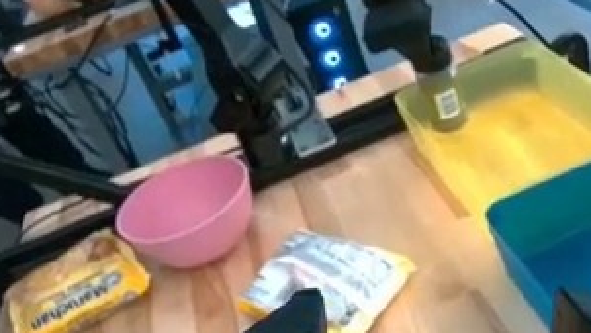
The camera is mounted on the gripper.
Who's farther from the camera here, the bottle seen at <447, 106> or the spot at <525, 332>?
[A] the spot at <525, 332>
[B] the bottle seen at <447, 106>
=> [B]
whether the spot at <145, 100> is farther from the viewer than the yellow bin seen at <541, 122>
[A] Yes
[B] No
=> [A]
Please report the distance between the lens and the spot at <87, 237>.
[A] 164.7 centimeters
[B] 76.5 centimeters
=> [B]
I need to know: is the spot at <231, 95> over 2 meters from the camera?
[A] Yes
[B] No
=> [B]
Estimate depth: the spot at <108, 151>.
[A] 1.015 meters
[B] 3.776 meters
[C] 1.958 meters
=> [C]
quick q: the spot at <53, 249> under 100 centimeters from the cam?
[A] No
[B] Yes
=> [B]
